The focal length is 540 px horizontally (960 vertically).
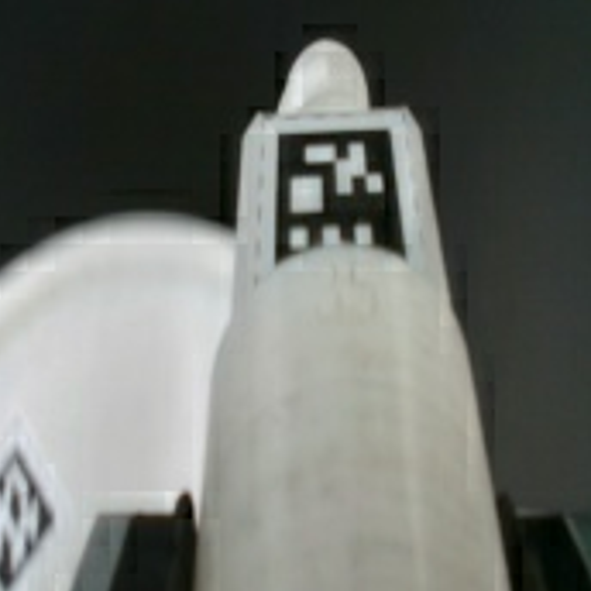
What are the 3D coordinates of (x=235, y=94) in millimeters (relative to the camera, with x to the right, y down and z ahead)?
(-24, -46, 218)

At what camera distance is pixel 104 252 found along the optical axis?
188 mm

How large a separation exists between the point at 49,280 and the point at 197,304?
0.05 m

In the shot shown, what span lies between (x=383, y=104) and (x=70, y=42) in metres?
0.13

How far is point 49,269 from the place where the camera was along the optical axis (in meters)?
0.19

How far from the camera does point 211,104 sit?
216mm

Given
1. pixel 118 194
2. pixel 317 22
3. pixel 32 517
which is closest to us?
pixel 32 517

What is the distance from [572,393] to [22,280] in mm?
205

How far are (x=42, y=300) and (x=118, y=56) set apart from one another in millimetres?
63

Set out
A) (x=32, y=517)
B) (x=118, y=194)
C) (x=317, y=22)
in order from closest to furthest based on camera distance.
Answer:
(x=32, y=517), (x=118, y=194), (x=317, y=22)

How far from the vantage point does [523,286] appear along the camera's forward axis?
219mm

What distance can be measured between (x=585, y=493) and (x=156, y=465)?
0.524ft

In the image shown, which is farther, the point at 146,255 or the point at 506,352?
the point at 506,352

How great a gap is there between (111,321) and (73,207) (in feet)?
0.10

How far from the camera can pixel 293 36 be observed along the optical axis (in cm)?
22.6

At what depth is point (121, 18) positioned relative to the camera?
0.22 metres

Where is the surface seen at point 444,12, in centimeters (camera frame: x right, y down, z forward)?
(6.6, -7.1, 23.8)

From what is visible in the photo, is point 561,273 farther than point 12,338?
Yes

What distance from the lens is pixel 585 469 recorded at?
20.9 cm

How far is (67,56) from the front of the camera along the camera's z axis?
21.2cm

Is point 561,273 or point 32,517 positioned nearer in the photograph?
point 32,517

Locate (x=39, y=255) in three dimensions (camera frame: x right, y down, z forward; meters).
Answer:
(-0.087, -0.008, 0.187)

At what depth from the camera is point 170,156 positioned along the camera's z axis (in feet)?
0.69
